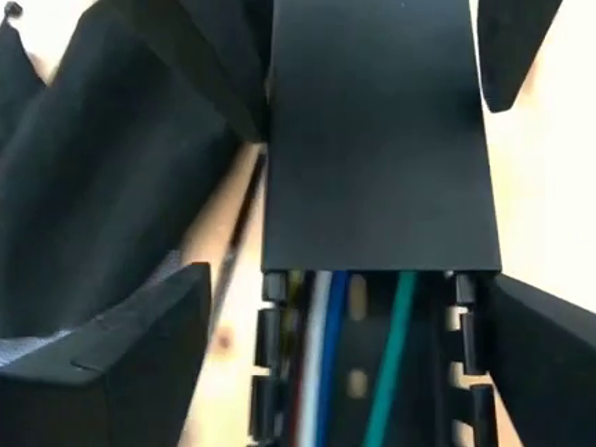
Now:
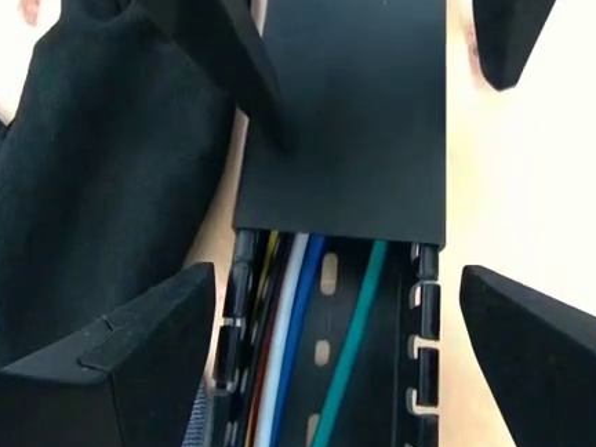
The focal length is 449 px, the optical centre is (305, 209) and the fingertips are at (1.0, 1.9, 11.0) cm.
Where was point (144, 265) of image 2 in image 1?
[142, 241]
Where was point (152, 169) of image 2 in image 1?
[162, 149]
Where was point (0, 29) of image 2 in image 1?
out of view
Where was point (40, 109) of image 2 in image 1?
[72, 79]
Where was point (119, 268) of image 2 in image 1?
[118, 241]
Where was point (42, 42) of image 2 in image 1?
[85, 14]
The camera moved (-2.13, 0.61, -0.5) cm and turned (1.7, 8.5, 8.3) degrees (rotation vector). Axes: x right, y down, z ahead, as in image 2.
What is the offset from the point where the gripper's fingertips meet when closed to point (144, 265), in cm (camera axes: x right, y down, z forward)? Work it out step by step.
Same point in image 1: (142, 241)
Lens distortion: small
Corrected for the turn = (142, 241) rotated by (-1.7, -8.5, -8.3) degrees = (69, 287)
Disparity in x = 69 - 144 = -75 px
Pixels from centre = 69 - 305 = -236 px
Depth = (focal length * move right - pixels from centre * move ahead) / disparity = (449 * (-2.13) - (-236) * (-0.5)) / (-75) = (-956.37 - 118) / (-75) = -1074.37 / (-75) = 14.3 cm
Right of the camera = (x - centre x) * depth / focal length = (144 - 305) * 14.3 / 449 = -5.1 cm
Down from the camera = (y - centre y) * depth / focal length = (265 - 209) * 14.3 / 449 = 1.8 cm
Offset = (right, down, depth) - fingertips = (-5.1, 1.8, 14.3) - (1.0, 1.9, 11.0) = (-6.1, -0.1, 3.3) cm
If I closed now, would that point be between the fingertips? no
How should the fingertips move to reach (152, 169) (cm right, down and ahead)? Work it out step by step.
Same point in image 1: (162, 149)
Lens distortion: small
Corrected for the turn = (162, 149) rotated by (-1.7, -8.5, -8.3) degrees = (78, 187)
Disparity in x = 78 - 152 = -74 px
Pixels from centre = 78 - 305 = -227 px
Depth = (focal length * move right - pixels from centre * move ahead) / disparity = (449 * (-2.13) - (-227) * (-0.5)) / (-74) = (-956.37 - 113.5) / (-74) = -1069.87 / (-74) = 14.5 cm
Right of the camera = (x - centre x) * depth / focal length = (152 - 305) * 14.5 / 449 = -4.9 cm
Down from the camera = (y - centre y) * depth / focal length = (169 - 209) * 14.5 / 449 = -1.3 cm
Offset = (right, down, depth) - fingertips = (-4.9, -1.3, 14.5) - (1.0, 1.9, 11.0) = (-5.9, -3.2, 3.5) cm
If I closed now, would that point be between the fingertips? no
